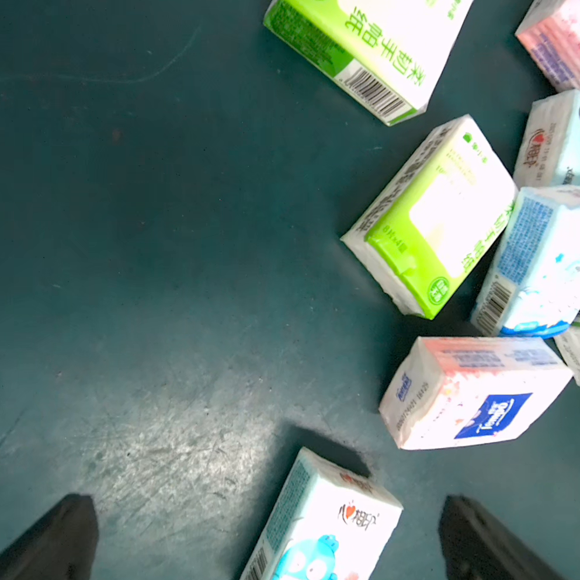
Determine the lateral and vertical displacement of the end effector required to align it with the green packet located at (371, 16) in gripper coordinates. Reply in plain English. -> The sideways and vertical offset from the gripper's axis to the green packet located at (371, 16) is 4 cm right and 11 cm up.
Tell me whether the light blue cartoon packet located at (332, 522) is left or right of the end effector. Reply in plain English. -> For alignment with the light blue cartoon packet located at (332, 522), the direction of travel is right.
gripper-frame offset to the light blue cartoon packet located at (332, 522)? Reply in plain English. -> The hand-frame displacement from the fingertips to the light blue cartoon packet located at (332, 522) is 3 cm right, 7 cm down and 5 cm forward.
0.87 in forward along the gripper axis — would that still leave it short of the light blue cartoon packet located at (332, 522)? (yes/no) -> yes
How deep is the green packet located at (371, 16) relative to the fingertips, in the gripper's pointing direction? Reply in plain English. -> The axial distance from the jaws to the green packet located at (371, 16) is 12 cm.
